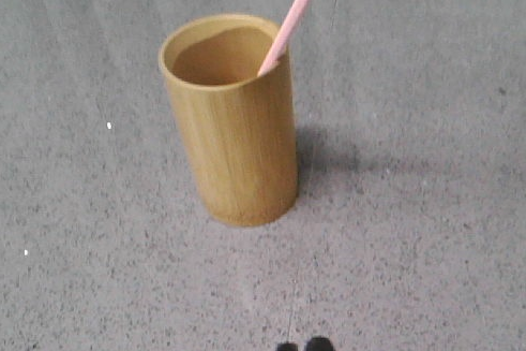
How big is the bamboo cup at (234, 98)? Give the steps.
True span ≈ 14.7 cm
Edges: (211, 16), (270, 221)
Span in the image = sqrt((270 - 211)^2 + (221 - 16)^2) = 213 px
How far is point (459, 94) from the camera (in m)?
0.49
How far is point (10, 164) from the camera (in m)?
0.46
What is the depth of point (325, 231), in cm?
39.8
